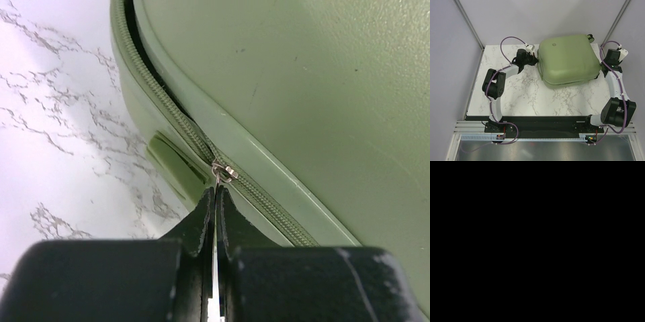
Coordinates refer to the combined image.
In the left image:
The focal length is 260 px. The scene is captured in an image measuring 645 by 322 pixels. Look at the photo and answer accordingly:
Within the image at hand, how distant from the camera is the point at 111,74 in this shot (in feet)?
0.821

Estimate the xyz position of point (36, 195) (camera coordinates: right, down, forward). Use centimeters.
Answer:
(-14.3, 2.6, 20.5)

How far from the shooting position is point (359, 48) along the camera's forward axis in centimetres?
9.5

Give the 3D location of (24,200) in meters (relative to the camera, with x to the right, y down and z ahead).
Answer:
(-0.150, 0.030, 0.201)

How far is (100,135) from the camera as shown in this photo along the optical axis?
233mm

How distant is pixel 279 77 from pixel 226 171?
0.051 metres

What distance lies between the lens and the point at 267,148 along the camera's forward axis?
4.83 inches

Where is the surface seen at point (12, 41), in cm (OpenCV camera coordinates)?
(-18.2, -10.6, 22.9)

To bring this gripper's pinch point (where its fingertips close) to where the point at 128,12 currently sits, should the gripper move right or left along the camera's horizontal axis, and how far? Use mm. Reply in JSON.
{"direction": "left", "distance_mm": 45}

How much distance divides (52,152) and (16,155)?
0.025 meters

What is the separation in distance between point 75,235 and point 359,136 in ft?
0.687

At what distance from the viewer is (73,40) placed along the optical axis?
0.810 ft

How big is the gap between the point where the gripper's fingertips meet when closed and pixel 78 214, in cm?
13.0

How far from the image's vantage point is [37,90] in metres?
0.225

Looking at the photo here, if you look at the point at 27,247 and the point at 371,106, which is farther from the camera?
the point at 27,247

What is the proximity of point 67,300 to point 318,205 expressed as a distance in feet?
0.365

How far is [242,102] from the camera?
120 millimetres

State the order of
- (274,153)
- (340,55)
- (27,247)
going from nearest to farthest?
(340,55), (274,153), (27,247)

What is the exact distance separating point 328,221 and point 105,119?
204mm

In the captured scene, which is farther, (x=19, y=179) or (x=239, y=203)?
(x=19, y=179)

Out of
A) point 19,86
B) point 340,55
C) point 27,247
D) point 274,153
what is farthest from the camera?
point 19,86

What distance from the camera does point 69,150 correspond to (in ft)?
0.725

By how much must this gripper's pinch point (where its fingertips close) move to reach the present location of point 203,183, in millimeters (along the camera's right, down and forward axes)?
(-7, -6, 9)

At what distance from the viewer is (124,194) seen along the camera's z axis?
0.742 feet

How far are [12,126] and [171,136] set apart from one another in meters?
0.155

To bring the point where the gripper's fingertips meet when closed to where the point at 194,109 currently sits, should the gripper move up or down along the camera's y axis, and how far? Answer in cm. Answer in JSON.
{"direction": "up", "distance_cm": 4.5}

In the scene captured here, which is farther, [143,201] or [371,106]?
[143,201]
